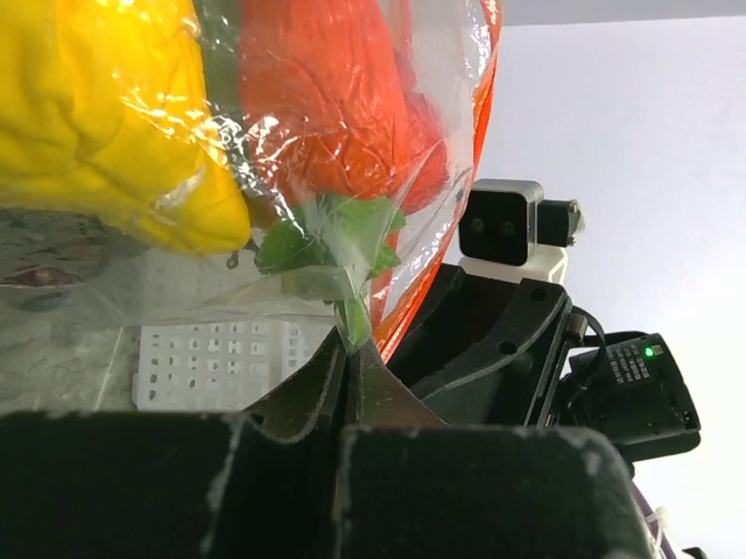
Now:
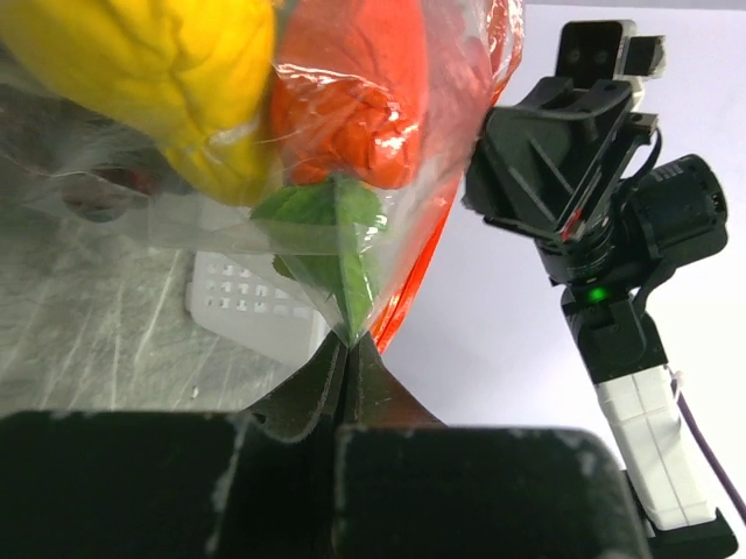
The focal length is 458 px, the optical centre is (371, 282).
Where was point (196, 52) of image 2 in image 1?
moved
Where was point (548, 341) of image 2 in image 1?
hidden
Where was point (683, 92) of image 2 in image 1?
[675, 104]
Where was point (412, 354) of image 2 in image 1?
hidden
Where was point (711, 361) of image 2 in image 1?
[735, 385]
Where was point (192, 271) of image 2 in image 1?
[138, 361]
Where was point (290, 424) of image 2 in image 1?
on the gripper
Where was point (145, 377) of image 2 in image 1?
hidden
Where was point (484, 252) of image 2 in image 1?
hidden
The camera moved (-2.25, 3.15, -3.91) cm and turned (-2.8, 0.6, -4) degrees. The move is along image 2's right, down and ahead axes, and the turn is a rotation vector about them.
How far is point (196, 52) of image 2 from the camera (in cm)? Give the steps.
Match in image 1: it moved, so can't triangulate
Depth ≈ 8.6 cm
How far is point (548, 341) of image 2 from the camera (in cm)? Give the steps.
Match in image 1: hidden, so can't triangulate
Depth ≈ 77.3 cm
